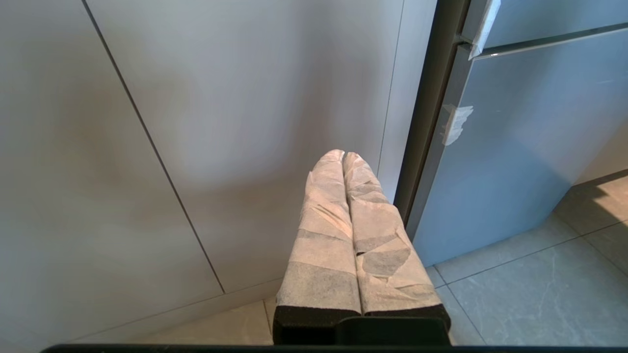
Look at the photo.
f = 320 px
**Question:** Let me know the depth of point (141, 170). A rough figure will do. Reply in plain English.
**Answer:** The camera is 0.60 meters from point (141, 170).

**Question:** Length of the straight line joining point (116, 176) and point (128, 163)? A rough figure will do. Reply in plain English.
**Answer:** I get 0.04 meters.

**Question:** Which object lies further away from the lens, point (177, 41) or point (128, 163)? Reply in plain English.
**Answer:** It would be point (128, 163).

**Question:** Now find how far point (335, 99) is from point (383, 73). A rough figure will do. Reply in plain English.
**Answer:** The distance is about 0.11 meters.

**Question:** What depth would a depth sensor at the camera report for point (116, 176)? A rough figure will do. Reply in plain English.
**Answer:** Close to 0.60 meters.

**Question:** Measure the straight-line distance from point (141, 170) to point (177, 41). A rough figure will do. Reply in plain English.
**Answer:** Just about 0.26 meters.

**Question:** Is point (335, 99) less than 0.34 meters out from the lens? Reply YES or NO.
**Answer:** NO

